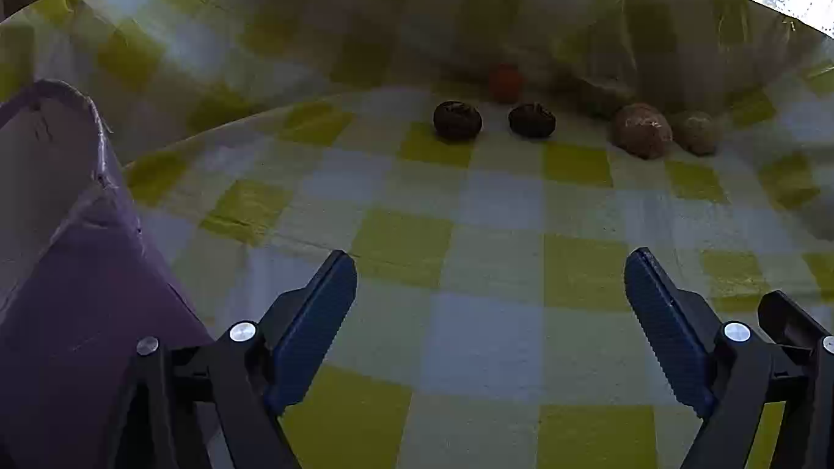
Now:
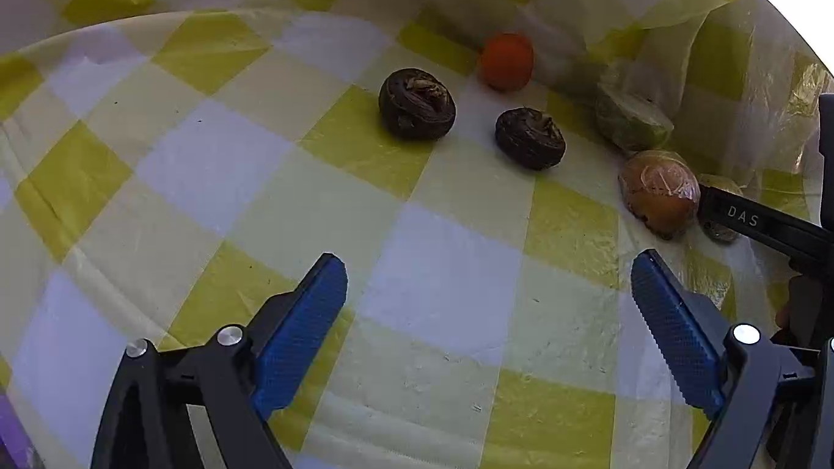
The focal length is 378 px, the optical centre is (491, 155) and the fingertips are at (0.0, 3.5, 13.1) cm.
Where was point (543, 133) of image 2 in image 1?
[537, 114]
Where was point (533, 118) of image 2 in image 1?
[529, 108]
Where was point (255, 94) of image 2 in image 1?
[356, 139]
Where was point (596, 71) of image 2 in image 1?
[569, 70]
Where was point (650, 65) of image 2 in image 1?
[603, 51]
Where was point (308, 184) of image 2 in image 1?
[408, 172]
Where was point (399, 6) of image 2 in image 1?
[427, 71]
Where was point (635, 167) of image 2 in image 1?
[615, 121]
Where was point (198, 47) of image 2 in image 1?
[307, 123]
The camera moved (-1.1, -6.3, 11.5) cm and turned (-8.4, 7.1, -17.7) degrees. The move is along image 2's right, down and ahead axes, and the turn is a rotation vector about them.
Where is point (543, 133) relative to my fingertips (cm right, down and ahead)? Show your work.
Match in image 1: (537, 114)
Lens distortion: small
Corrected for the turn = (537, 114) rotated by (8.4, -7.1, 17.7) degrees = (510, 67)
Parallax in y = 67 - 133 = -66 px
Pixels from centre = 67 - 155 = -88 px
Depth = (focal length × move down - pixels from centre × move ahead) / parallax = (378 × (-6.3) - (-88) × 11.5) / (-66) = (-2381.4 - (-1012)) / (-66) = -1369.4 / (-66) = 20.7 cm
Right of the camera = (x - centre x) × depth / focal length = (543 - 491) × 20.7 / 378 = 2.8 cm
Down from the camera = (y - centre y) × depth / focal length = (133 - 155) × 20.7 / 378 = -1.2 cm
Offset = (right, down, depth) - fingertips = (2.8, -1.2, 20.7) - (0.0, 3.5, 13.1) = (2.8, -4.7, 7.6) cm
Between the fingers? no
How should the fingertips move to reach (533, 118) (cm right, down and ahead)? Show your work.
Match in image 1: (529, 108)
Lens distortion: small
Corrected for the turn = (529, 108) rotated by (8.4, -7.1, 17.7) degrees = (504, 59)
Parallax in y = 59 - 118 = -59 px
Pixels from centre = 59 - 155 = -96 px
Depth = (focal length × move down - pixels from centre × move ahead) / parallax = (378 × (-6.3) - (-96) × 11.5) / (-59) = (-2381.4 - (-1104)) / (-59) = -1277.4 / (-59) = 21.7 cm
Right of the camera = (x - centre x) × depth / focal length = (533 - 491) × 21.7 / 378 = 2.4 cm
Down from the camera = (y - centre y) × depth / focal length = (118 - 155) × 21.7 / 378 = -2.1 cm
Offset = (right, down, depth) - fingertips = (2.4, -2.1, 21.7) - (0.0, 3.5, 13.1) = (2.4, -5.6, 8.6) cm
Between the fingers? no
